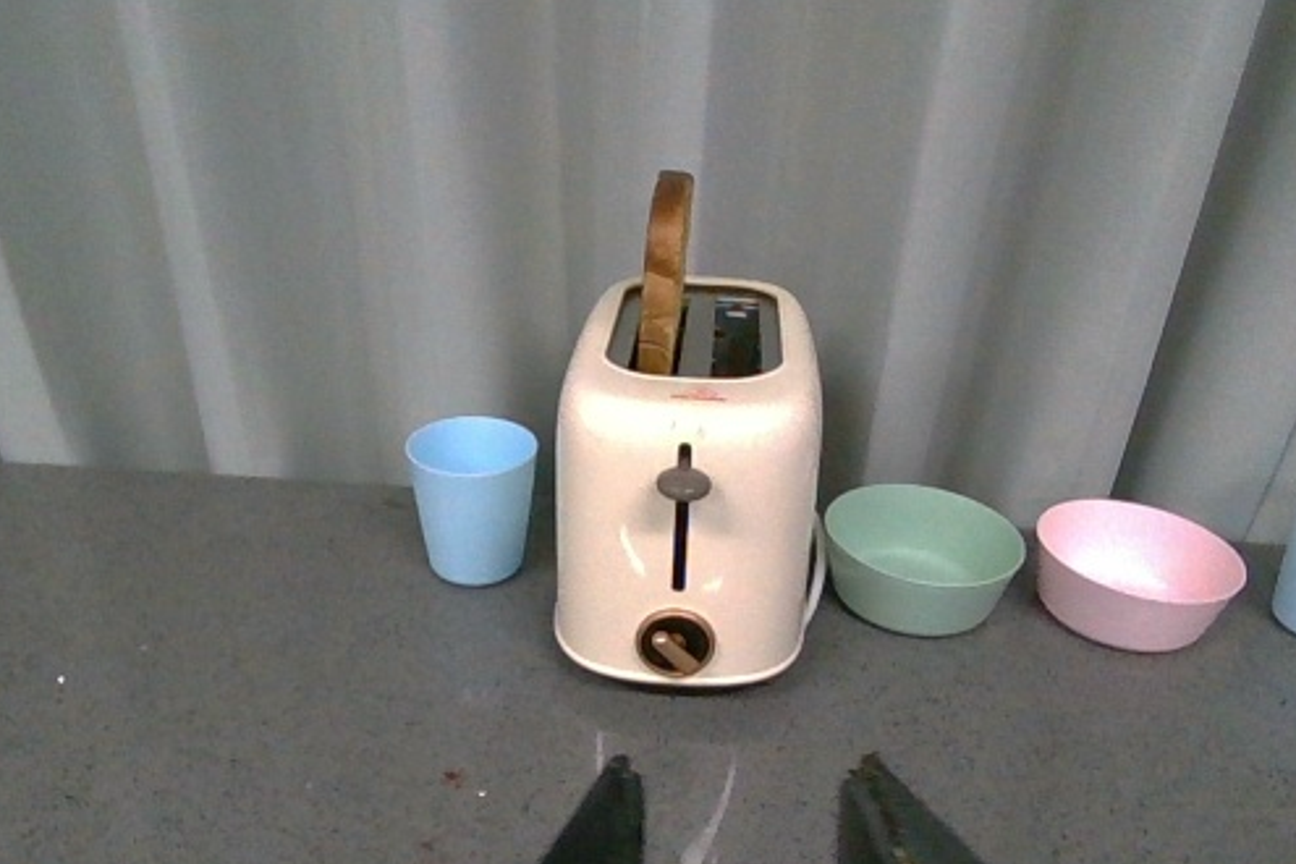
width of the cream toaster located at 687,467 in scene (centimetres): 12
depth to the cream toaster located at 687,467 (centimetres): 47
